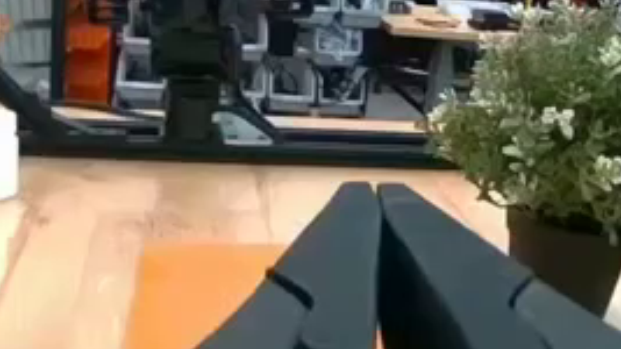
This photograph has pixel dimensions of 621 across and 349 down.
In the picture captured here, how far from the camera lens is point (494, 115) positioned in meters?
0.470

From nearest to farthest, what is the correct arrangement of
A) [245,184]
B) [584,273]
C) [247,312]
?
[247,312] < [584,273] < [245,184]

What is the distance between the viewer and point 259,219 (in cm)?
65.1

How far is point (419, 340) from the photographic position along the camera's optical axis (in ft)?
0.264

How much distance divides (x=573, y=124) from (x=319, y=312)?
41.2 centimetres

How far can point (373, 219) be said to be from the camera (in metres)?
0.091

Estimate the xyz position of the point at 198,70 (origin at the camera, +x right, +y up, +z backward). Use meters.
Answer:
(-0.113, 0.105, -0.749)

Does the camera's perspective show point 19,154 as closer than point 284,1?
Yes

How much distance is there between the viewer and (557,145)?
0.452 meters

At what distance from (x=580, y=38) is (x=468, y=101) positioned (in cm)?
8.7

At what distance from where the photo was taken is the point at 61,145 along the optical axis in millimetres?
746

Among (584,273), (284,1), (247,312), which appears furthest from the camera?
(284,1)

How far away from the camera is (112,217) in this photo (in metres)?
0.626

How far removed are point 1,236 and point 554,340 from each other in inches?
22.50

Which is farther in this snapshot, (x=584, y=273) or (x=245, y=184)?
(x=245, y=184)

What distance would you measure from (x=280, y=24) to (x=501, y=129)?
82.70 inches

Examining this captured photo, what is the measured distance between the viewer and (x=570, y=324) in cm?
6.6

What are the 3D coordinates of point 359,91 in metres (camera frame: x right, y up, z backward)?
(0.169, 0.294, -2.615)

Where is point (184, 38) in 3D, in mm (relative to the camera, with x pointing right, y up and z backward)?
(-123, 134, -722)

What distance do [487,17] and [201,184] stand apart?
84.25 inches

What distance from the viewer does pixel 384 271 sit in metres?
0.086

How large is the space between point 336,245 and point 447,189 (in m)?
0.694
